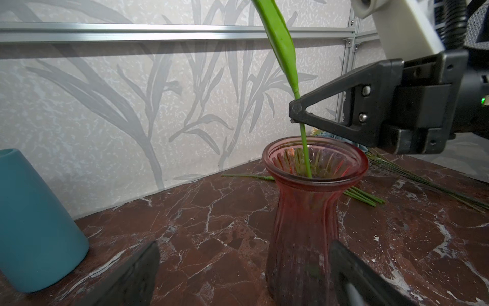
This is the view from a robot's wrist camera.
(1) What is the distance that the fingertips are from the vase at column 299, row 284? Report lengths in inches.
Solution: 6.2
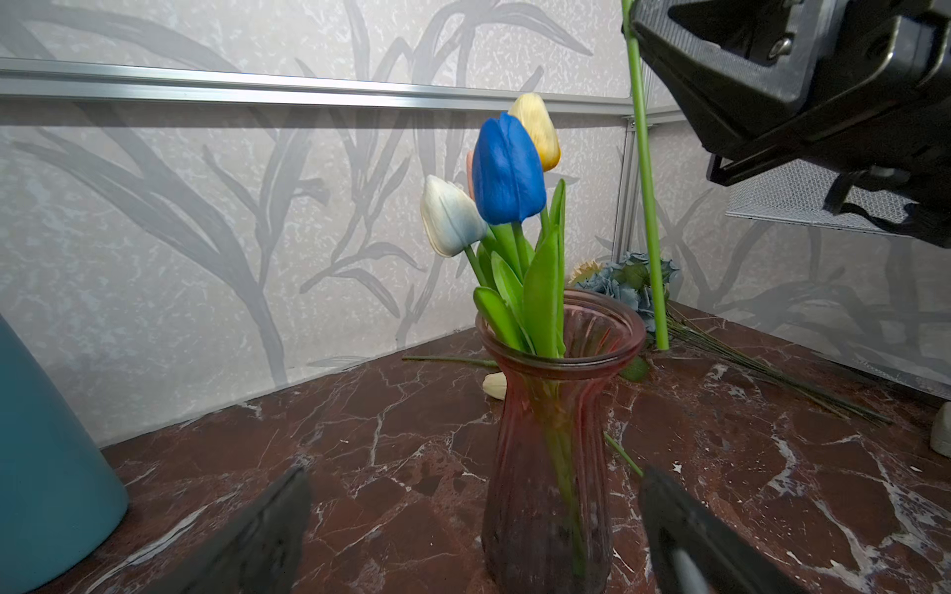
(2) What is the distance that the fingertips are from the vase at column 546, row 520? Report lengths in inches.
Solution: 6.3
